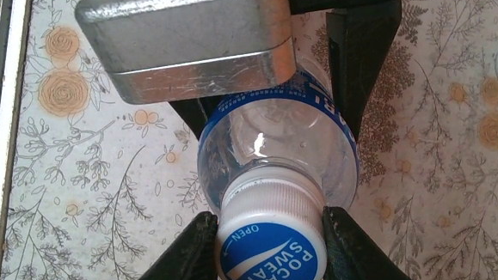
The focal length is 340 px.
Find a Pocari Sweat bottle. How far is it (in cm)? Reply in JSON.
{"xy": [278, 153], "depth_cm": 10.9}
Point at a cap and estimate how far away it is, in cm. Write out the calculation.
Location: (270, 243)
Edges: (218, 235), (322, 235)
Size in the image = 322 - 218 = 104 px
Physical size: about 2.6 cm
Distance from the camera = focal length * physical size / size in the image = 340 * 2.6 / 104 = 8.5 cm
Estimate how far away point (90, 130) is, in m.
0.276
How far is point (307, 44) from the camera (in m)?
0.308
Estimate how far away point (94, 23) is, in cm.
6.1
